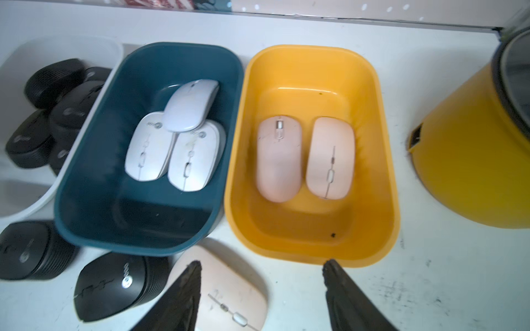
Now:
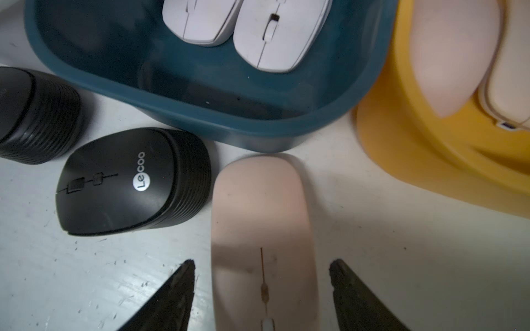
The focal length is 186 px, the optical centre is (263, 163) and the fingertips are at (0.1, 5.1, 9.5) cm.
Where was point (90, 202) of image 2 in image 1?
[97, 300]
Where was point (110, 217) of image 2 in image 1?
[110, 306]
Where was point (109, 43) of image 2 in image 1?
[92, 196]
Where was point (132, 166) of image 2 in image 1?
[121, 274]
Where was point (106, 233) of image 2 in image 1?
[108, 316]
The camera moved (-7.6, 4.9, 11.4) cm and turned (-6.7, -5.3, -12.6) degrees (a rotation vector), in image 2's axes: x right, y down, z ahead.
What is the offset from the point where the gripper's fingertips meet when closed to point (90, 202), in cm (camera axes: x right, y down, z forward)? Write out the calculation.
Same point in image 1: (97, 300)
Lens distortion: small, but non-square pixels can throw off triangulation
Estimated depth: about 10.6 cm
Right of the camera = (x - centre x) * depth / focal length = (90 - 263) * 10.6 / 186 = -9.9 cm
Down from the camera = (y - centre y) * depth / focal length = (202 - 163) * 10.6 / 186 = 2.2 cm
From the fingertips = (right, down, depth) - fingertips = (-9.9, 2.2, 10.6) - (0.1, 5.1, 9.5) = (-10.0, -2.9, 1.1) cm
Between the fingers? no
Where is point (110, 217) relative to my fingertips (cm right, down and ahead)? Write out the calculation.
Same point in image 1: (110, 306)
Lens distortion: small, but non-square pixels can throw off triangulation
Estimated depth: about 10.3 cm
Right of the camera: about -8.5 cm
Down from the camera: about 2.8 cm
From the fingertips = (right, down, depth) - fingertips = (-8.5, 2.8, 10.3) - (0.1, 5.1, 9.5) = (-8.6, -2.3, 0.8) cm
Between the fingers? no
